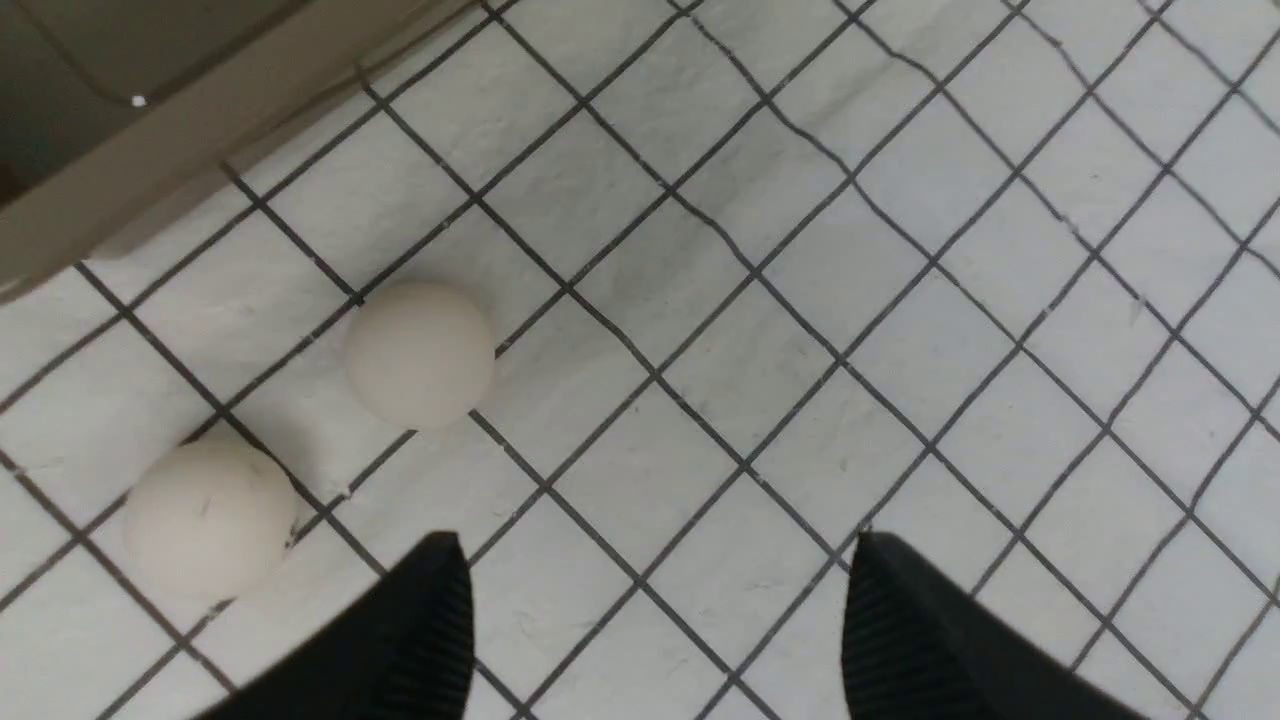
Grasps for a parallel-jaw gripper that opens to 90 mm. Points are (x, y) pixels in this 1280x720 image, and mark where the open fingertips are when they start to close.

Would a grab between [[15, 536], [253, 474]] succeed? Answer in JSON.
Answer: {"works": false, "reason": "finger_hits_object"}

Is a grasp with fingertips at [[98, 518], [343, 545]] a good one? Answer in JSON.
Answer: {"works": true}

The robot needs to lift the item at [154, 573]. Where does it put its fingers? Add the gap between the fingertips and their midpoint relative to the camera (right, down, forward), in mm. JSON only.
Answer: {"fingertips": [[205, 639], [246, 405]], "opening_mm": 62, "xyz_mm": [-112, 39, 242]}

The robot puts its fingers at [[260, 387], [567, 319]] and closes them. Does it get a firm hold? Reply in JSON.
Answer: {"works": true}

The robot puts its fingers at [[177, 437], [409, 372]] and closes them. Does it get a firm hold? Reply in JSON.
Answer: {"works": false, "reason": "finger_hits_object"}

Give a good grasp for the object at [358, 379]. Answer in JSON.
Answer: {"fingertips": [[311, 393], [529, 338]]}

